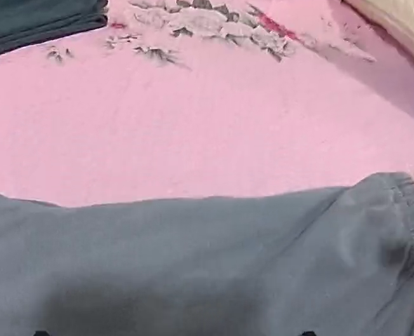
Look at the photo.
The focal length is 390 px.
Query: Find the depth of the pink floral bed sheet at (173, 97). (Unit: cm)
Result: Roughly 34.9 centimetres.
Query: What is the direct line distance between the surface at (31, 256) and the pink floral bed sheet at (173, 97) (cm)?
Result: Estimated: 21.8 centimetres.
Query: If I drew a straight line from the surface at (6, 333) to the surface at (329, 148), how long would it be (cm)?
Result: Just about 29.1 centimetres.
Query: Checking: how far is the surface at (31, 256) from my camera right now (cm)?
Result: Its depth is about 16.4 centimetres.
